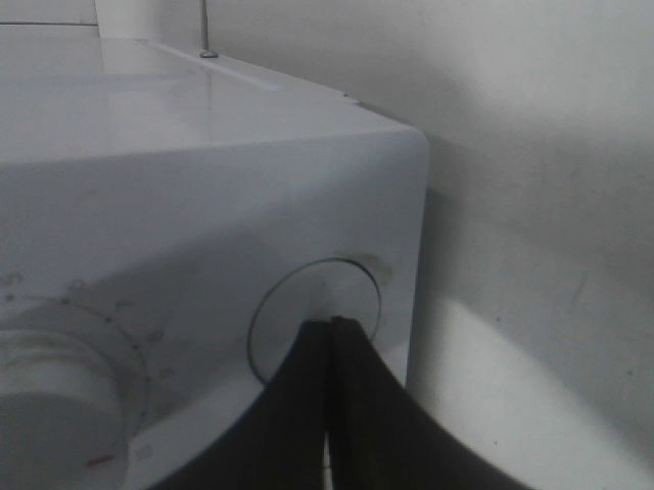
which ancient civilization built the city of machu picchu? machu picchu was built by the inca.
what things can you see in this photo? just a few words white appliance, round button, knob, dark gripper, pale wall
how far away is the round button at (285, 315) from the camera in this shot 4.6 inches
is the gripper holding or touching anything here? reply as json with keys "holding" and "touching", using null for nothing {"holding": null, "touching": "seems to be at or right in front of a round button"}
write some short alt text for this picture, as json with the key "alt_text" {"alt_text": "close-up of a dark gripper tip in front of a round button on a white appliance, with part of a knob at the left"}
